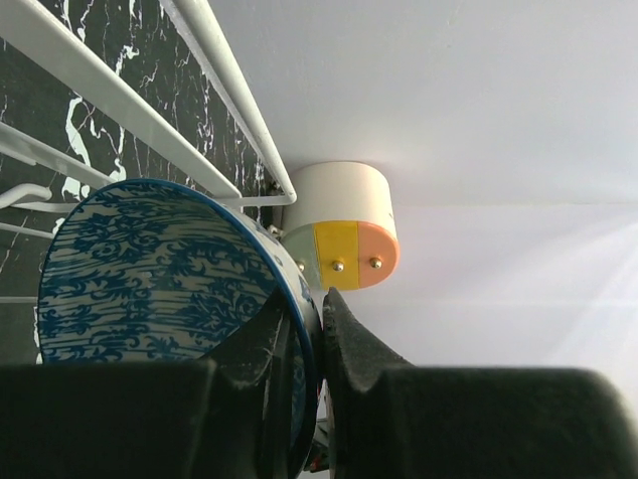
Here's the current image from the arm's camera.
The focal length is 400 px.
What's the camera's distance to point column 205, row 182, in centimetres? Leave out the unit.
18.0

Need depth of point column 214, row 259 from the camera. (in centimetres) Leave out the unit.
16.3

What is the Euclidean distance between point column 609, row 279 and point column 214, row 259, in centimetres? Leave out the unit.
106.9

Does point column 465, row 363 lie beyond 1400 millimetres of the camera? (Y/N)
N

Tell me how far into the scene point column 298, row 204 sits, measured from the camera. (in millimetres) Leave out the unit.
764

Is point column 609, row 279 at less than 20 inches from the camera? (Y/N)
N

